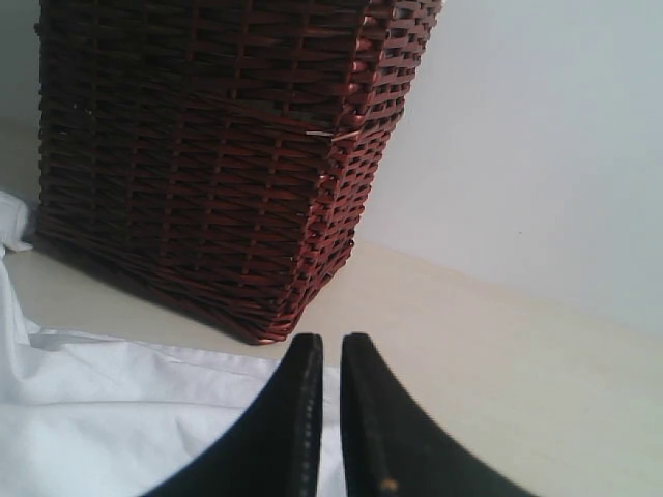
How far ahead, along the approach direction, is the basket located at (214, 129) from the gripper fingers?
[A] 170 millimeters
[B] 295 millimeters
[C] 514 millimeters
[B] 295 millimeters
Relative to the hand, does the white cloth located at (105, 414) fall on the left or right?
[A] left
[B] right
[A] left
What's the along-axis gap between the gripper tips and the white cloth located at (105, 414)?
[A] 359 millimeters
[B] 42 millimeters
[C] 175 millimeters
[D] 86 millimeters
[C] 175 millimeters
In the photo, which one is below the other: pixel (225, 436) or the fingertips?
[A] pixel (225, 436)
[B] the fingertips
[A] pixel (225, 436)
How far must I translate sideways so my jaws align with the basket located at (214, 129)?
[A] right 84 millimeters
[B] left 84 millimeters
[B] left 84 millimeters
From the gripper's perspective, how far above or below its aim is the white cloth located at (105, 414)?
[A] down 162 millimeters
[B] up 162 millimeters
[A] down 162 millimeters
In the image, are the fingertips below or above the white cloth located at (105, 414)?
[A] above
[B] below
[A] above
